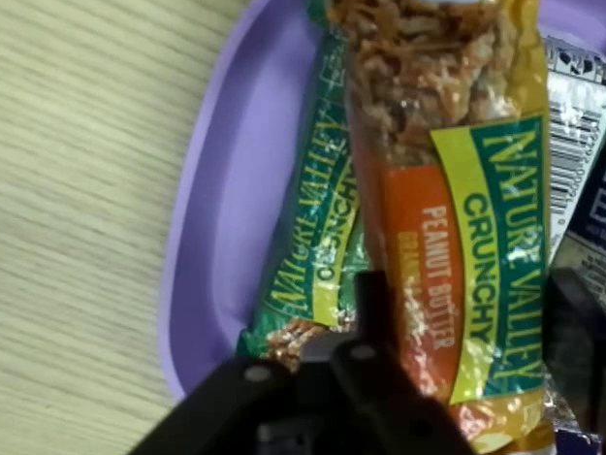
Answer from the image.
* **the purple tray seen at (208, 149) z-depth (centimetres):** 20.1
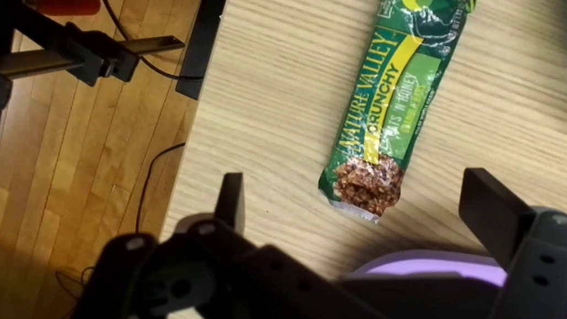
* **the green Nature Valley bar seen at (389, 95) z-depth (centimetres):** 19.9
